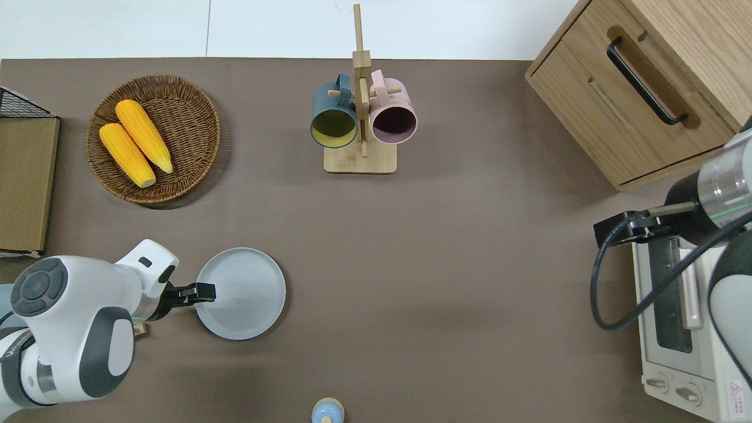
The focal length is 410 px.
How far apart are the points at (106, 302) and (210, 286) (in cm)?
22.9
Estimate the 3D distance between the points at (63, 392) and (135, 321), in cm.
14.1
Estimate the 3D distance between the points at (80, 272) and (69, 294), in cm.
2.9
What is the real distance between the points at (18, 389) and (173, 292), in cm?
23.3
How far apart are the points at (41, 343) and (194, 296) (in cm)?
24.4
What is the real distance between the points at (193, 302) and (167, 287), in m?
0.077
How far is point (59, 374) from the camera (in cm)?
46.9
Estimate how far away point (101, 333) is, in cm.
49.4
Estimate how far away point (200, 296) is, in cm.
70.6
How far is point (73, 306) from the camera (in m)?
0.476
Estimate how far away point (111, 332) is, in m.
0.502
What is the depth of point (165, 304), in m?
0.662
